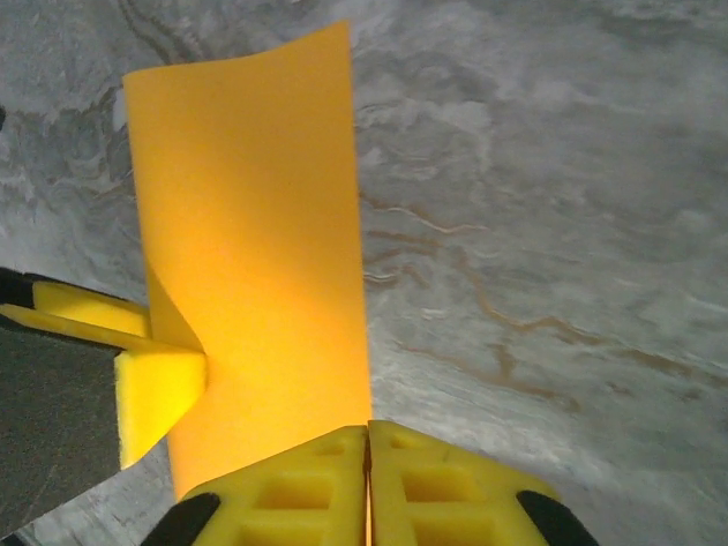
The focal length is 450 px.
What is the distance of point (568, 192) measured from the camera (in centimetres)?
9.5

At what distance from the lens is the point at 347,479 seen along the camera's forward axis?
0.067m

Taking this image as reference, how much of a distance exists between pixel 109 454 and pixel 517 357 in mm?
116

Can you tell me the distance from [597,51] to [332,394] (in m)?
0.113

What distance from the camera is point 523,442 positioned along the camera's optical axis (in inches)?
4.24

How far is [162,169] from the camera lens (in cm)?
17.4

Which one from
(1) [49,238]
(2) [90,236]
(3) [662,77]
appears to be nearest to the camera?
(3) [662,77]

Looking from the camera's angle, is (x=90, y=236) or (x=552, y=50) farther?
(x=90, y=236)

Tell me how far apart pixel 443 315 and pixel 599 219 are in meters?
0.043

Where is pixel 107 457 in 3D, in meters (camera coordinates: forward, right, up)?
(0.128, -0.073, -0.053)

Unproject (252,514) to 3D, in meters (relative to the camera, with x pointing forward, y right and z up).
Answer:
(0.059, -0.015, -0.032)

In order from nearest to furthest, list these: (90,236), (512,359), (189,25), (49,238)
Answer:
(512,359) → (189,25) → (90,236) → (49,238)

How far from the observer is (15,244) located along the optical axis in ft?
1.013

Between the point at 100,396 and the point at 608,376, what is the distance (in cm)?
13.0

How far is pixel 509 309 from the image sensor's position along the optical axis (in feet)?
0.347

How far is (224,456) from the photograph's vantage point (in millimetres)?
173

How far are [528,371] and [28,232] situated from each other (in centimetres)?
32.1

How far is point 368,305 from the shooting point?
13.0 centimetres

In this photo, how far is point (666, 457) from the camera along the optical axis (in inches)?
3.54

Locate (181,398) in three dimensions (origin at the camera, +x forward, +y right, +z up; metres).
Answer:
(0.150, -0.061, -0.042)

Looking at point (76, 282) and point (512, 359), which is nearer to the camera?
point (512, 359)

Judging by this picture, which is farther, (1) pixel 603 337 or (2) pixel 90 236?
(2) pixel 90 236
